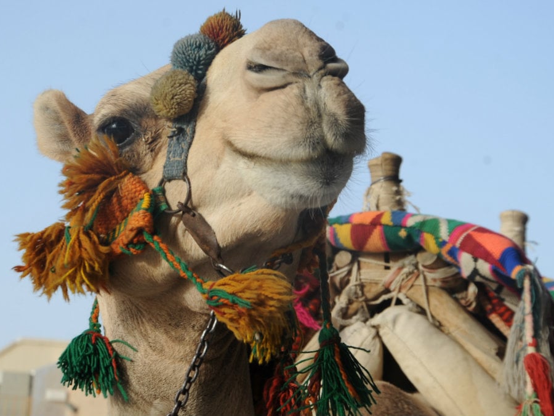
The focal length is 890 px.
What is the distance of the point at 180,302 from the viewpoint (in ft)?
8.61

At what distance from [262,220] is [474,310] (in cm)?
242

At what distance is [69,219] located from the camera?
2.61m

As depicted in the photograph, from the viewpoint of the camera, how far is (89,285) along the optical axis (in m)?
2.53

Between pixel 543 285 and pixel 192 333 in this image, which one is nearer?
pixel 192 333

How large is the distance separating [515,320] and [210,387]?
1920 mm

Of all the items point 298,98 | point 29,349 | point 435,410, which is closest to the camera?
point 298,98

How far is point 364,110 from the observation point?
2.50 meters

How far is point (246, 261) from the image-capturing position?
2.57 meters

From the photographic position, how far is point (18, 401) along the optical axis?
13667 millimetres

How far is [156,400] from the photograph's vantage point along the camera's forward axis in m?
2.69

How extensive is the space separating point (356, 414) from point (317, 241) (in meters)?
0.56

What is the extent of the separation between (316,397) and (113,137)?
1.01m

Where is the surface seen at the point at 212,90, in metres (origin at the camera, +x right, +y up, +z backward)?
(-0.19, 0.35, -2.64)

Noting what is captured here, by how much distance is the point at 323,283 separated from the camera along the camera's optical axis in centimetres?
294

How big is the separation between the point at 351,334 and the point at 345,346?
1.55 meters

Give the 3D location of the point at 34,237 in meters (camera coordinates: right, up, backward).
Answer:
(-0.71, -0.09, -2.62)

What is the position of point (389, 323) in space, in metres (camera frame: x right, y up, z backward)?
(0.55, -0.56, -4.30)

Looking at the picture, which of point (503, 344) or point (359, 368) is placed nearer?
point (359, 368)

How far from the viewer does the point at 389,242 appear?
4498mm

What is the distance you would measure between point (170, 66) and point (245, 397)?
1.10 meters

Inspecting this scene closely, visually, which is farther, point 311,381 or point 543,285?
point 543,285

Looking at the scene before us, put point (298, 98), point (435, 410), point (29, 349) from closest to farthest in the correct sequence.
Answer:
point (298, 98) < point (435, 410) < point (29, 349)
